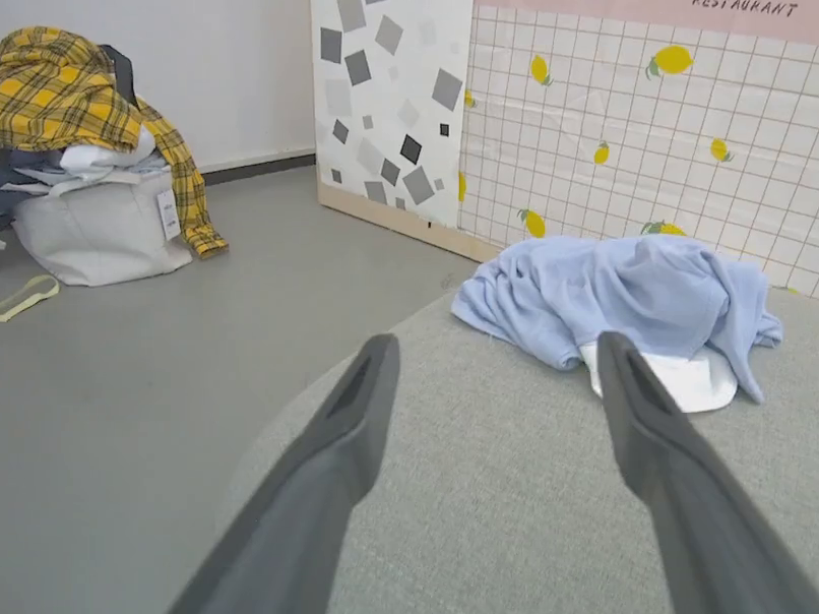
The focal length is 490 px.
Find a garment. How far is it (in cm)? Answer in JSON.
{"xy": [631, 296], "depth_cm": 36.2}
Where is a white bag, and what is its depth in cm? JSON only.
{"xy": [100, 235], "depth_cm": 110.8}
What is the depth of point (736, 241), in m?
1.016
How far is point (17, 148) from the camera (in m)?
0.969
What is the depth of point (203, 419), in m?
0.850
